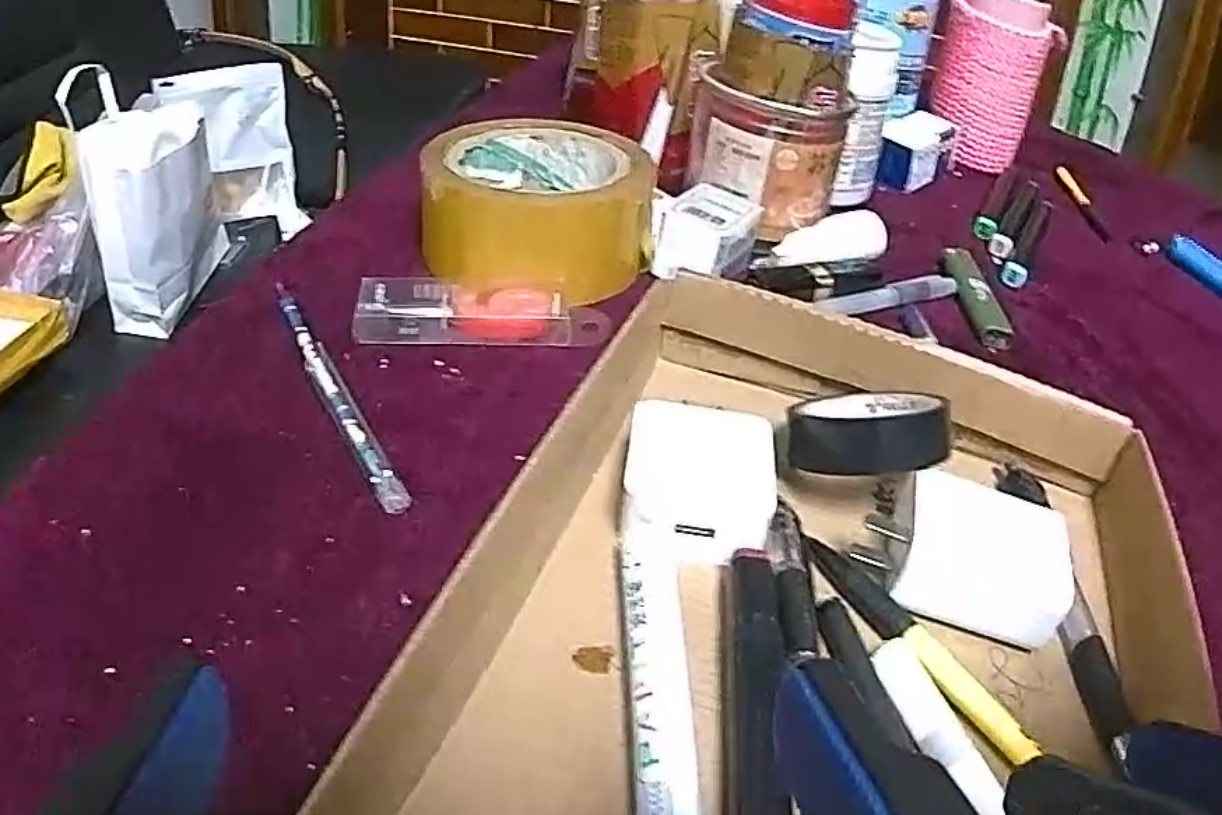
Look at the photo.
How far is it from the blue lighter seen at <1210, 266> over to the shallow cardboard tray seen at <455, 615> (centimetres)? 61.1 centimetres
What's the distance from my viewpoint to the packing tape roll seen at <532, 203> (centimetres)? 34.4 centimetres
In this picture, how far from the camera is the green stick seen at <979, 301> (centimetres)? 38.5 centimetres
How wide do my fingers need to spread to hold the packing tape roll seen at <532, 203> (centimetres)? 10.1 centimetres
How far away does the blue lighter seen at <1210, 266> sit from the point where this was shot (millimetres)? 461 millimetres
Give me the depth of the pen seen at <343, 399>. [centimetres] 30.4 centimetres
